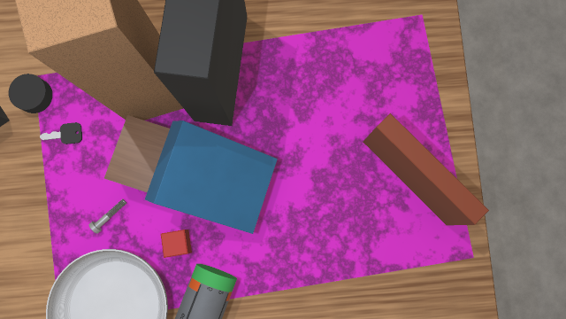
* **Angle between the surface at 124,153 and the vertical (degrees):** 90
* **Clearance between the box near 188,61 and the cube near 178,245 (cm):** 13
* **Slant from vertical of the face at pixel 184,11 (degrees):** 90
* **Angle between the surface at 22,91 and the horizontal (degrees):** 0
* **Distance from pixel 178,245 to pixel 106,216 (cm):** 10
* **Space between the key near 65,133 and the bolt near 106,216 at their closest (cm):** 9
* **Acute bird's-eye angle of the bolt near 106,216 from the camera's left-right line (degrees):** 43
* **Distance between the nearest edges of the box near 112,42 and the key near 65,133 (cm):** 6
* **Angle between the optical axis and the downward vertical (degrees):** 8
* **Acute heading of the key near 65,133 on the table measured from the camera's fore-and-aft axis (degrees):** 84
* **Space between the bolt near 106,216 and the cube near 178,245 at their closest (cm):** 6
